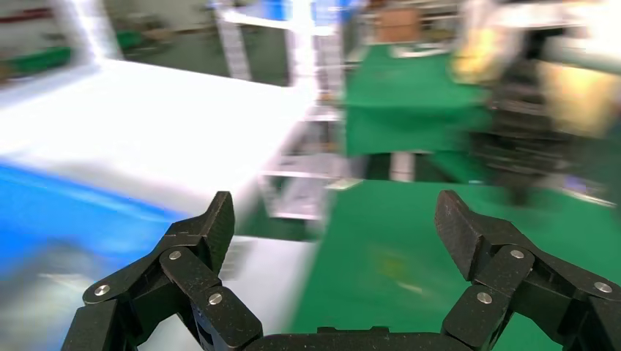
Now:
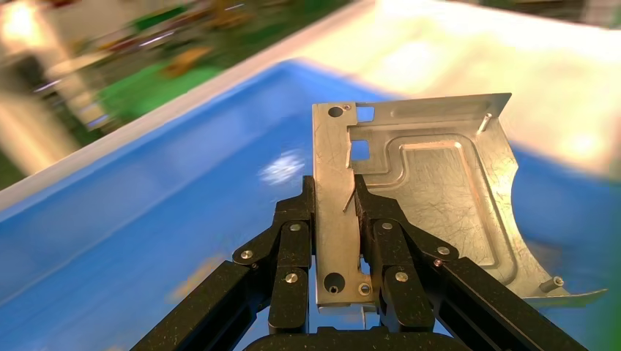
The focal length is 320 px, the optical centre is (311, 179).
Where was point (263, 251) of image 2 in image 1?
on the gripper
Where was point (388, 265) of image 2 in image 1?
on the gripper
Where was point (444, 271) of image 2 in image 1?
on the gripper
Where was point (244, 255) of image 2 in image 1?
on the gripper
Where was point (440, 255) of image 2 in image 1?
on the gripper
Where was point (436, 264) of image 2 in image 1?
on the gripper
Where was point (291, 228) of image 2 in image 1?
on the gripper
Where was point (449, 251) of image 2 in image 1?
on the gripper
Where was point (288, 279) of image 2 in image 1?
on the gripper
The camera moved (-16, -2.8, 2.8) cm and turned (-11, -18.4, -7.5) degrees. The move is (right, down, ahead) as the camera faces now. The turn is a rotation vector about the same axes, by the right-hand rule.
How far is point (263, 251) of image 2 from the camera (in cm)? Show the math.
In image 1: it moves with the camera, so can't triangulate
Depth by eye ≈ 11.1 cm
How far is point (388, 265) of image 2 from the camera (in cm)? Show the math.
In image 1: it moves with the camera, so can't triangulate
Depth by eye ≈ 10.2 cm
